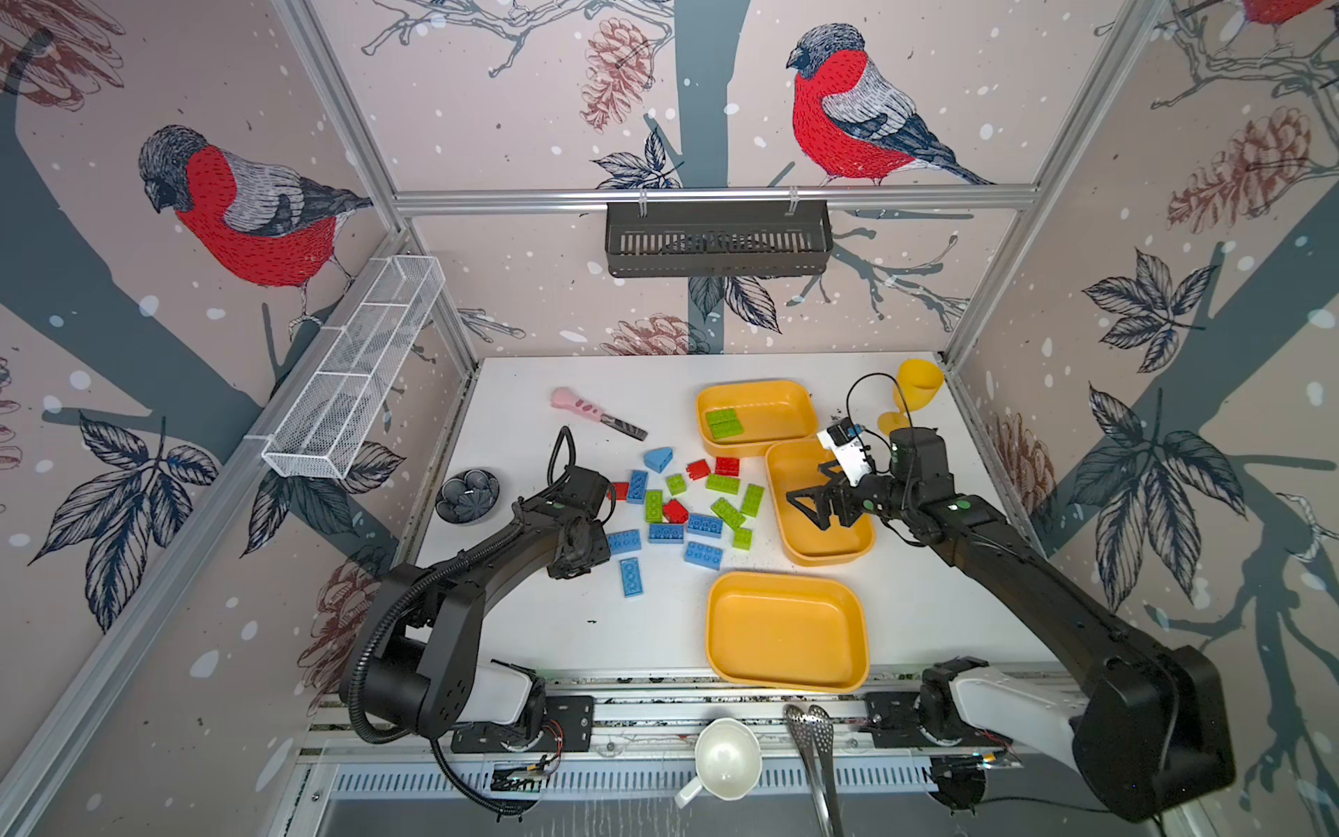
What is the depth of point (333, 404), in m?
0.75
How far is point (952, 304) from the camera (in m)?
1.19
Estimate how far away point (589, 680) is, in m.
0.81
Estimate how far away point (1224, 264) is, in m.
0.62
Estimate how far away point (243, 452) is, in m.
0.63
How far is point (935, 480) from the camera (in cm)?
64.1
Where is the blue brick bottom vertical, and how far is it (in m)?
(630, 571), 0.899 m
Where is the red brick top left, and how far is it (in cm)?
(699, 470), 104.9 cm
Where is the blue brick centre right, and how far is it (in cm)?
(699, 524), 94.9 cm
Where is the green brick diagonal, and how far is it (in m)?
(723, 508), 0.982 m
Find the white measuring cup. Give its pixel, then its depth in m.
(729, 758), 0.709 m
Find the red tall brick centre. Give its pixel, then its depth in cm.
(676, 514), 95.7 cm
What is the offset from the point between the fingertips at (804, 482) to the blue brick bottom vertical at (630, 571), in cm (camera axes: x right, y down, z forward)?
-29.0, 17.0, 7.6
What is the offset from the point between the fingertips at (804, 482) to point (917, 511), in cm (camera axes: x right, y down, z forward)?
9.5, 0.6, -19.3
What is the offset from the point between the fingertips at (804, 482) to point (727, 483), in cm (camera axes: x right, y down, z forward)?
-10.8, 3.3, 19.3
